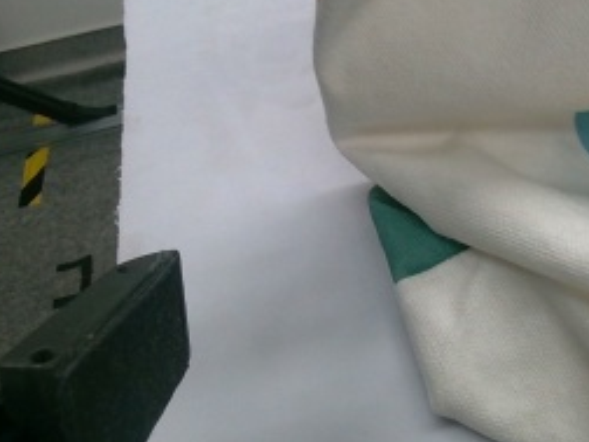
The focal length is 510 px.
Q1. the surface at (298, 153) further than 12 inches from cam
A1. No

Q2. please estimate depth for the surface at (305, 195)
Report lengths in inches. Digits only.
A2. 7.5

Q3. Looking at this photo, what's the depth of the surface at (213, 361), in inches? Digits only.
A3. 6.1

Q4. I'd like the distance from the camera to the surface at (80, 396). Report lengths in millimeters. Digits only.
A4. 64

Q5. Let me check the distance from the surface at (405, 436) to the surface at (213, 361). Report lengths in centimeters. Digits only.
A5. 6.0

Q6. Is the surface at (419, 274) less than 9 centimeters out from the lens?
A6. No

